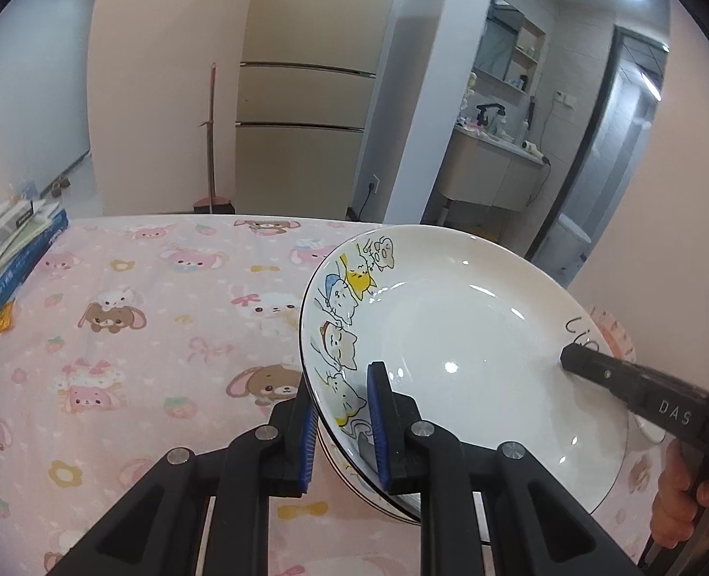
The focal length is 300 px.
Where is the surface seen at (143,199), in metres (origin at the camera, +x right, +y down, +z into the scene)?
(-1.239, -0.539, 1.384)

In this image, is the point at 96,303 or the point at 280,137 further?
the point at 280,137

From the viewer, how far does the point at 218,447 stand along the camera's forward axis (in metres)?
0.18

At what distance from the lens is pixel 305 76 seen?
887 millimetres

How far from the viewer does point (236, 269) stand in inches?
13.13

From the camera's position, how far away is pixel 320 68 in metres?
0.88

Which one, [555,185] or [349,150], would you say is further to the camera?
[555,185]

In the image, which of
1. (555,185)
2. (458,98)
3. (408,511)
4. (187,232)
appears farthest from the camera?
(555,185)

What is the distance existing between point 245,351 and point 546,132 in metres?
2.35

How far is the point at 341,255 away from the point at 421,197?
1493 mm

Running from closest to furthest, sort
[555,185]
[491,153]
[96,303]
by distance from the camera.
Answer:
[96,303] < [491,153] < [555,185]

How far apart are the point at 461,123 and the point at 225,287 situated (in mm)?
1551

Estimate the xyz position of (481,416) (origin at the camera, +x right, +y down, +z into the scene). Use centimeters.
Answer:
(7.3, 7.3, 14.8)

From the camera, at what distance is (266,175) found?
1.13 meters

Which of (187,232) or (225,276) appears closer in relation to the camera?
(225,276)

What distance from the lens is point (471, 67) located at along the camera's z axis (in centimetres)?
104.3

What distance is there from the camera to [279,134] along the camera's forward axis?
3.337 ft

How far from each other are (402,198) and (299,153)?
2.064 ft

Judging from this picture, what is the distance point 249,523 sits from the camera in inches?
1.72

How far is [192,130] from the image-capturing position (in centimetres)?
123.3

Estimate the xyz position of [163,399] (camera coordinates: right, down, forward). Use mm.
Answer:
(-158, 91, 197)

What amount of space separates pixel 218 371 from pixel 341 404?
165 mm

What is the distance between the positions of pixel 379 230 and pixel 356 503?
7.57 inches
